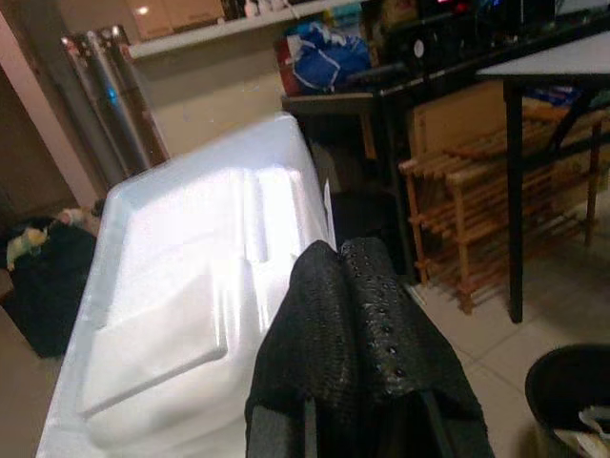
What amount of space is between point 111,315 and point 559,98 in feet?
5.198

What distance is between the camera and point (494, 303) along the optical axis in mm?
1166

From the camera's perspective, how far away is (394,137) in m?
1.172

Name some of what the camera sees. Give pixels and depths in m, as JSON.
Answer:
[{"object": "tray", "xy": [191, 296], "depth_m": 0.125}]

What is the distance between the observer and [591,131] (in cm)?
113.6

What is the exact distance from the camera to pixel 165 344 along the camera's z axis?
115mm

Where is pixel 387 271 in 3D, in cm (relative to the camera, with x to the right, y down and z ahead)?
(1.5, 0.9, 7.5)

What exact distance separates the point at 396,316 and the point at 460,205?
1.031m

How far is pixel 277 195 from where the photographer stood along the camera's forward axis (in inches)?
5.98

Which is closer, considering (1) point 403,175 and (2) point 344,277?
(2) point 344,277

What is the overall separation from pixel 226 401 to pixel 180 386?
14mm

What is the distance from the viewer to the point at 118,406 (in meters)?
0.109

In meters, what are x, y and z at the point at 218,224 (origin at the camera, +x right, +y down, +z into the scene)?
(-0.035, -0.001, 0.151)

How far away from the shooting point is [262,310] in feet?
0.373

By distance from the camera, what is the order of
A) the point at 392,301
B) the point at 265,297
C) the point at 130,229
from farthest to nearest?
the point at 130,229 > the point at 265,297 > the point at 392,301

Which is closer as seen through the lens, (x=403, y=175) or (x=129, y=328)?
(x=129, y=328)

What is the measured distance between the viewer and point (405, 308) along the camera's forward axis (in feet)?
0.215

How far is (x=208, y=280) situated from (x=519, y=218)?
100.1cm
